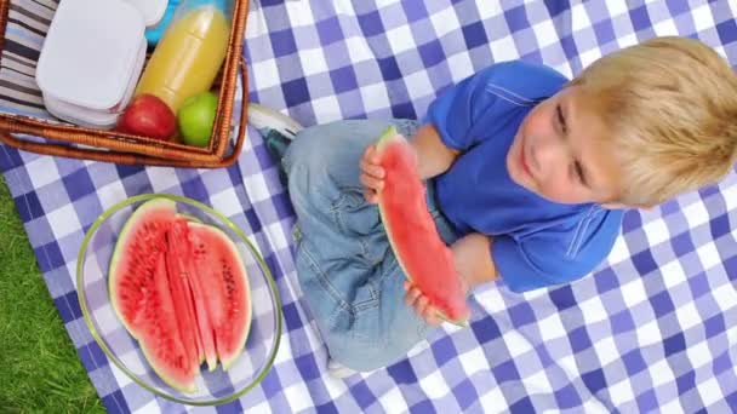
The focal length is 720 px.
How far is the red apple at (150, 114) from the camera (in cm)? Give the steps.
Edge pixels: (117, 122), (176, 121)
True size ≈ 10.2 cm
Size in pixels = √((176 - 117)² + (122 - 121)²) = 59 px
Distance from the camera = focal length × true size / size in pixels = 720 × 10.2 / 59 = 124.5 cm
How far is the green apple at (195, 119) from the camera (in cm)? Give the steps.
Edge pixels: (203, 92), (203, 147)
True size ≈ 9.7 cm
Size in pixels = 147 - 92 = 55 px
Distance from the camera = focal length × true size / size in pixels = 720 × 9.7 / 55 = 127.0 cm
